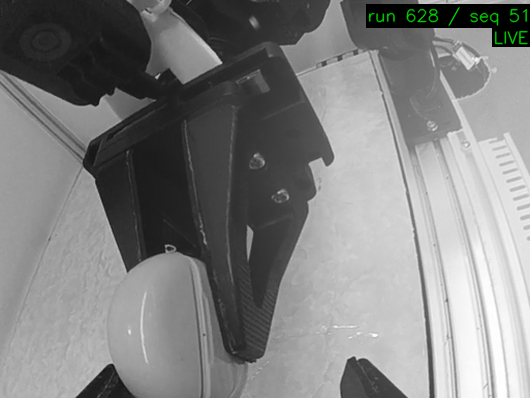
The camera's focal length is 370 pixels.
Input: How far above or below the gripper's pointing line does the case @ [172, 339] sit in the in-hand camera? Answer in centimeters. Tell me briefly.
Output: Estimate: 1.7 centimeters up.
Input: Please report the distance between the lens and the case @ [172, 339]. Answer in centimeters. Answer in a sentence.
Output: The case @ [172, 339] sits about 8.7 centimeters away.
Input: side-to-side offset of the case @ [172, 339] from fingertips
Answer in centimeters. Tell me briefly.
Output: 1.7 centimeters left, approximately.
